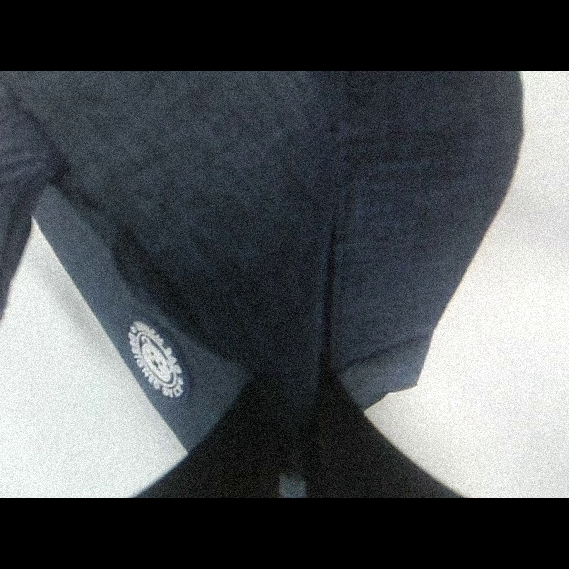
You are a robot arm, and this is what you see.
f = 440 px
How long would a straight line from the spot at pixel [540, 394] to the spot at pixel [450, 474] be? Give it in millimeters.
75 millimeters.
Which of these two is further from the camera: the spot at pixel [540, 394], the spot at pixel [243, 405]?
The spot at pixel [540, 394].
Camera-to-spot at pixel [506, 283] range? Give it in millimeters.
293 millimeters.
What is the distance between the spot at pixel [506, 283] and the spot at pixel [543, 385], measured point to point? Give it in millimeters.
67 millimeters.
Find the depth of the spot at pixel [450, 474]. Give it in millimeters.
246 millimeters.
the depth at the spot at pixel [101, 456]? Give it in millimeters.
239 millimeters.
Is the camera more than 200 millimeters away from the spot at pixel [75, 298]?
Yep.
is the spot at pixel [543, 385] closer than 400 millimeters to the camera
Yep.
